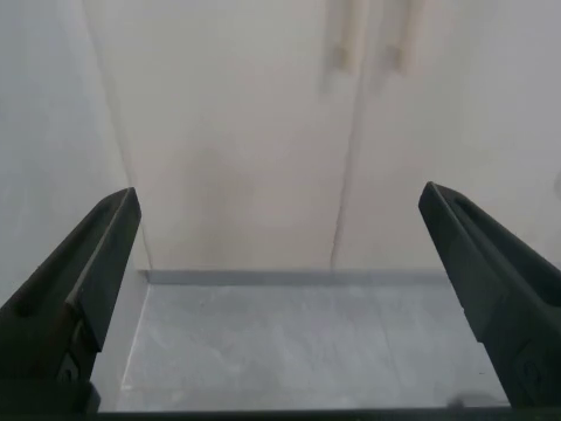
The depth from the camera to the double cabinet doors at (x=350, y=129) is 62.8 cm.
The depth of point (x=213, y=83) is 56.1 cm.
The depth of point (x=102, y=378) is 62.8 cm.
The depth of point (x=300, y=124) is 61.5 cm.
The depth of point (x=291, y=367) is 76.0 cm.
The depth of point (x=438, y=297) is 93.4 cm.
